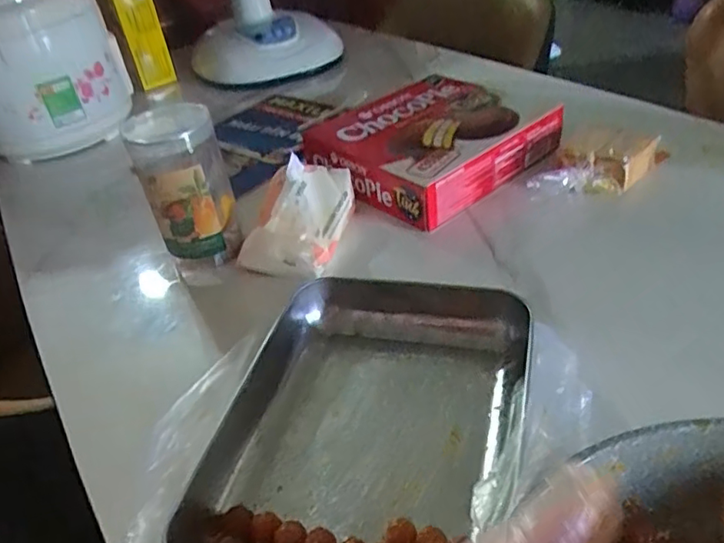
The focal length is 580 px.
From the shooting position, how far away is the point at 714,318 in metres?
0.519

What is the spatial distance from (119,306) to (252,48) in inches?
23.16

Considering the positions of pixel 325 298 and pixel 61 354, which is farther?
pixel 61 354

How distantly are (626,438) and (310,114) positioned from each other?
0.711 metres

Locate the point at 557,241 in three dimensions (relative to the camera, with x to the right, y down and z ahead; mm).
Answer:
(190, -29, 564)

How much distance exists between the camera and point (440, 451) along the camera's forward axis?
40.7 centimetres

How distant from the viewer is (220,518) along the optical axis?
0.374 m

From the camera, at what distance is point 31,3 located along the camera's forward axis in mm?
792

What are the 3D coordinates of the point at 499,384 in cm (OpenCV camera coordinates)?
(10.3, 8.4, 43.4)

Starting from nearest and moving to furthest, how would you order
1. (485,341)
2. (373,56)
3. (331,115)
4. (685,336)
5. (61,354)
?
1. (485,341)
2. (685,336)
3. (61,354)
4. (331,115)
5. (373,56)

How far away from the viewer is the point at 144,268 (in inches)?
24.13

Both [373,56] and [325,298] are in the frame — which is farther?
[373,56]

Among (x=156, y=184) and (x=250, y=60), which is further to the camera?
(x=250, y=60)

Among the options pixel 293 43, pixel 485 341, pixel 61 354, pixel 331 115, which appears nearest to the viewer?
pixel 485 341

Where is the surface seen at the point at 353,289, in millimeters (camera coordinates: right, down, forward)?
(-7, 15, 495)

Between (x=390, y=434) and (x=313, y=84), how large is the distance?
78.7 centimetres

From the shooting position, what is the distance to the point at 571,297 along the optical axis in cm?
52.5

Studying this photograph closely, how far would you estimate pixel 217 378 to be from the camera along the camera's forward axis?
1.429 ft

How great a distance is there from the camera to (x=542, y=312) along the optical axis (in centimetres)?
51.8

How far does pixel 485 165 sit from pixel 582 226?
0.122 meters

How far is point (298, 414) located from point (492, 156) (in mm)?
359

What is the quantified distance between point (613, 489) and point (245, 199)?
0.509m

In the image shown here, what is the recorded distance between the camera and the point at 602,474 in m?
0.312
